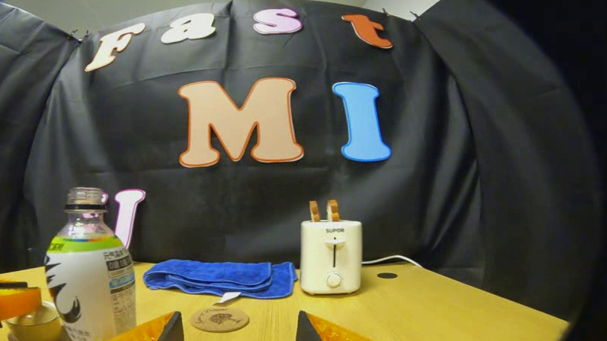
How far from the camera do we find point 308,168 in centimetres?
65.7

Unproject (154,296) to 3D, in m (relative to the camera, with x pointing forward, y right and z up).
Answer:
(0.339, -0.280, -0.271)

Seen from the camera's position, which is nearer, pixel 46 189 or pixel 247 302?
pixel 247 302

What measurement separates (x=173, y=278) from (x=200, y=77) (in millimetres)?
691

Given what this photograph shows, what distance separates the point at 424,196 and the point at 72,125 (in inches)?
50.58

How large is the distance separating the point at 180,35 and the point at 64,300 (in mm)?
1067

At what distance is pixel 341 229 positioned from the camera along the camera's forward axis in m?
0.415

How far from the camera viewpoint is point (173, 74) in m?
0.704

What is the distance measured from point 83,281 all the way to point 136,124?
2.555ft

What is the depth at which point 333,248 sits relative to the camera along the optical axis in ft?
1.342

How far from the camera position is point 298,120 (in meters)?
0.679

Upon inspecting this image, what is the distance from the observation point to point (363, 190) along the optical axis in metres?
0.654

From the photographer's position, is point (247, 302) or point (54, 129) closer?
point (247, 302)

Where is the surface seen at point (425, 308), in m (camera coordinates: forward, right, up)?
(0.303, 0.221, -0.234)

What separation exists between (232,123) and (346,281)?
1.792ft

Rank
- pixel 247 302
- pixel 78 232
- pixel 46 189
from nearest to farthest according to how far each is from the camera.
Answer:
pixel 78 232, pixel 247 302, pixel 46 189

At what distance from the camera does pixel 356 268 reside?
1.323ft

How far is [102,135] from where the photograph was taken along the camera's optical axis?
2.148 ft

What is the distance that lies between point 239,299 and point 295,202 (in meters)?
0.337

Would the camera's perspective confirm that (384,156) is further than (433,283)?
Yes

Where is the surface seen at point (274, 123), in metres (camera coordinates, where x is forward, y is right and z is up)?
(0.671, -0.077, 0.151)

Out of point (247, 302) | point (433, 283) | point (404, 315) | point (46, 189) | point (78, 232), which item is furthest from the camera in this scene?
point (46, 189)

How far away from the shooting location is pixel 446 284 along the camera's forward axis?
1.321ft
